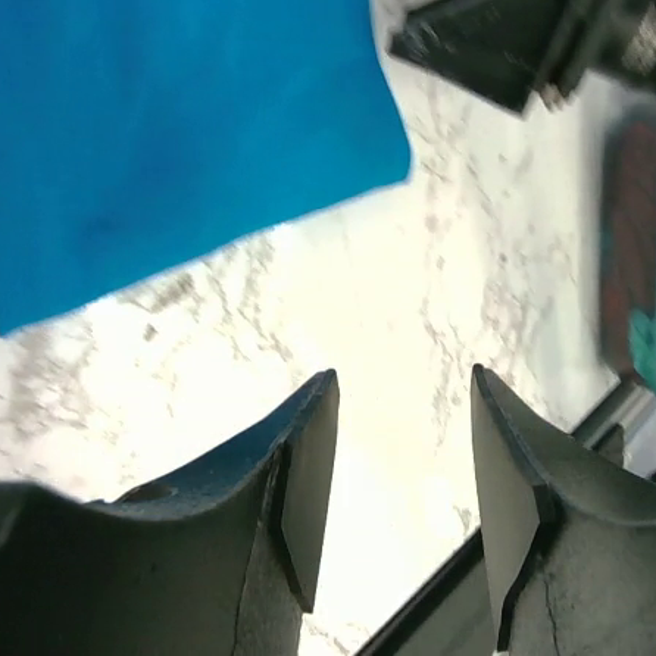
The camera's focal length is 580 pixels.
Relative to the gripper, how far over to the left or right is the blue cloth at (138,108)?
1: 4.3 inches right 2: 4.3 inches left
2
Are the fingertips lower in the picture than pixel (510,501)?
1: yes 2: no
2
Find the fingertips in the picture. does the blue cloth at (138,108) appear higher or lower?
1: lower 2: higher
2
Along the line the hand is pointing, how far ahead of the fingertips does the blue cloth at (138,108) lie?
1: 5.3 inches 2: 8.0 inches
1
